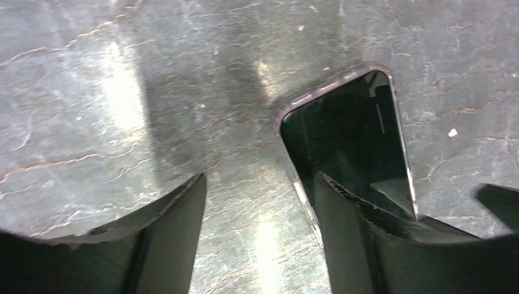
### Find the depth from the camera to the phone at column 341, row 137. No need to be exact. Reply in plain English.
The depth of the phone at column 341, row 137 is 0.15 metres.

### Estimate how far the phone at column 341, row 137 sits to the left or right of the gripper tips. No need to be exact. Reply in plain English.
The side offset from the fingertips to the phone at column 341, row 137 works out to 0.05 metres to the right.

